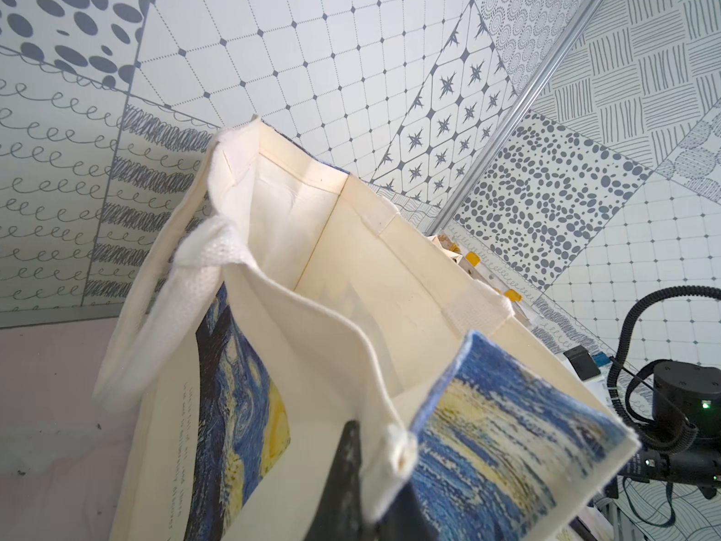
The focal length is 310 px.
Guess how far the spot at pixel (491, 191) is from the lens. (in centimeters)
About 86.8 cm from the camera.

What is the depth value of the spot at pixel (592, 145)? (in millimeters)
It's roughly 720 mm from the lens.

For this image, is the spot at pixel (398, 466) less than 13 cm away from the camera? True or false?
True

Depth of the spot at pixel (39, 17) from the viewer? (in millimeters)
Maybe 249 mm.

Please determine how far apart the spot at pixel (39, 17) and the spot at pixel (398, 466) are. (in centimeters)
39.5 cm or so.

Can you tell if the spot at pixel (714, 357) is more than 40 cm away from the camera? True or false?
True

